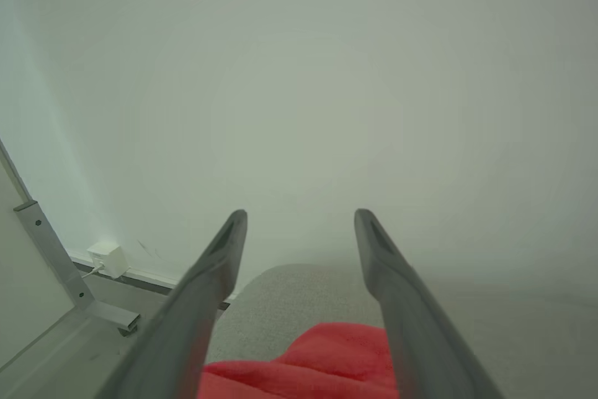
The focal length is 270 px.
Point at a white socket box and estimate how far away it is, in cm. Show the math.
Location: (106, 258)
Edges: (101, 241), (116, 277)
Size in pixels = sqrt((116 - 101)^2 + (277 - 241)^2) = 39 px
Physical size: about 11.5 cm
Distance = focal length * physical size / size in pixels = 270 * 11.5 / 39 = 79.6 cm
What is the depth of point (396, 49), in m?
0.352
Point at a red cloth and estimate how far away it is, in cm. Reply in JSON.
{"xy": [319, 360], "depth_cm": 21.1}
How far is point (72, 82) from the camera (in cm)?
55.9
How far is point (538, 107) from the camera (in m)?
0.325
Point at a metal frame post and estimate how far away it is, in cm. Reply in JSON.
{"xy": [53, 254], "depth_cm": 62.7}
